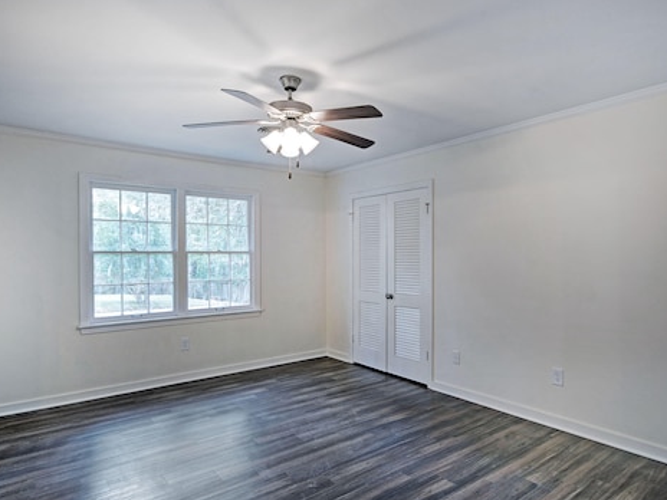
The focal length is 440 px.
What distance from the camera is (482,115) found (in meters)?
3.47

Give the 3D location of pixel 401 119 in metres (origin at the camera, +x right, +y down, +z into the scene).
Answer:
(0.58, -1.09, 3.60)

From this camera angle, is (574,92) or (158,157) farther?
(158,157)

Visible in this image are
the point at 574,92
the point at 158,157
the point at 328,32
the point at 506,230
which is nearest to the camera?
the point at 328,32

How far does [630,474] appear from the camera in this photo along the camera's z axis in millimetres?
2668

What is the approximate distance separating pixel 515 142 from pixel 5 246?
4.55 metres

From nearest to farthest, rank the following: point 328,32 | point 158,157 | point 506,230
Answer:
1. point 328,32
2. point 506,230
3. point 158,157

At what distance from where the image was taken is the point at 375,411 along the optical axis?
3859mm

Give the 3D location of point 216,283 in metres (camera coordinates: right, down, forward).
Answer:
(-1.35, 0.39, 5.20)

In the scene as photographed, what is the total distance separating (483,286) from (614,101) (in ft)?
6.00

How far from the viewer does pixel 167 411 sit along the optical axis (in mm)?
3970

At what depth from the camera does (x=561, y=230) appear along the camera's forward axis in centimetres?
339

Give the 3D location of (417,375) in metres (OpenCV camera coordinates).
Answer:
(0.91, 1.35, 4.66)

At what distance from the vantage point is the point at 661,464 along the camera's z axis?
2.77m

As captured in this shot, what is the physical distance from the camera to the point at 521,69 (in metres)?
2.60

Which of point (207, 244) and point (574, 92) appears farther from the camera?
point (207, 244)

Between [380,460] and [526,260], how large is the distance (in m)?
2.01

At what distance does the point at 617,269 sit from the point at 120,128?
424 centimetres

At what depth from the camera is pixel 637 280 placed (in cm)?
295

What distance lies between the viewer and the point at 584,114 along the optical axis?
322cm

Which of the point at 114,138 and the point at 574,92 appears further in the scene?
the point at 114,138

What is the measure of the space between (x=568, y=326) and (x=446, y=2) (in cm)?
262

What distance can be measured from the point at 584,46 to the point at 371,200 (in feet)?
10.2
